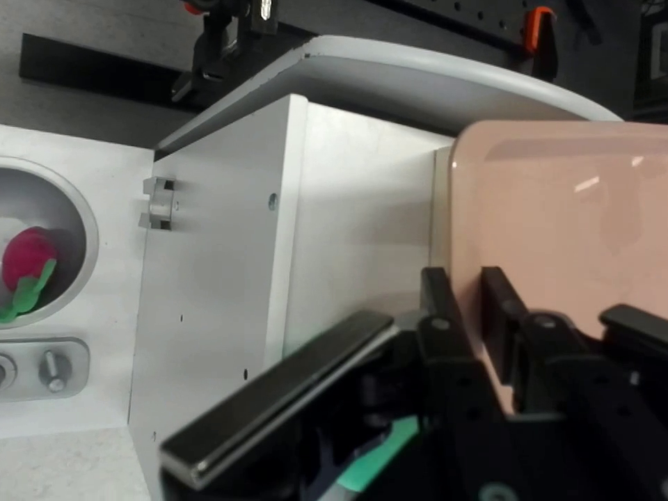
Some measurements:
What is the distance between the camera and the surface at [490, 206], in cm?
18.8 centimeters
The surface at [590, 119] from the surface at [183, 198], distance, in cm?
29.7 centimeters
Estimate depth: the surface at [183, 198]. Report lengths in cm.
41.0 centimeters
